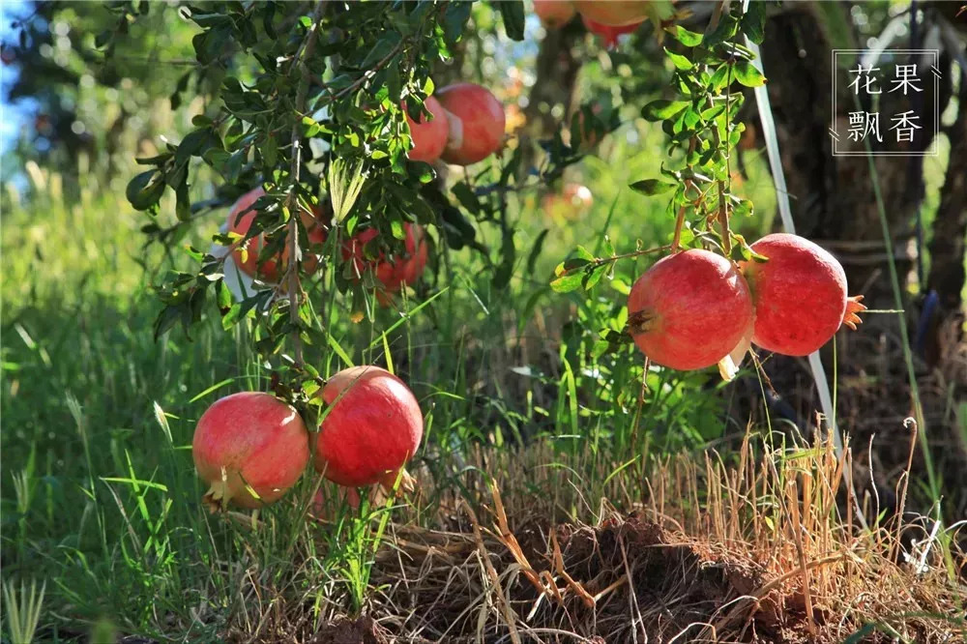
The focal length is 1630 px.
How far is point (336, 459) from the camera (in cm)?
127.9
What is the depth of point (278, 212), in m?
1.304
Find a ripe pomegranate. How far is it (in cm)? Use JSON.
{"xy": [798, 295], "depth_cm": 119.9}
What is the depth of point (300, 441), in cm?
125.8
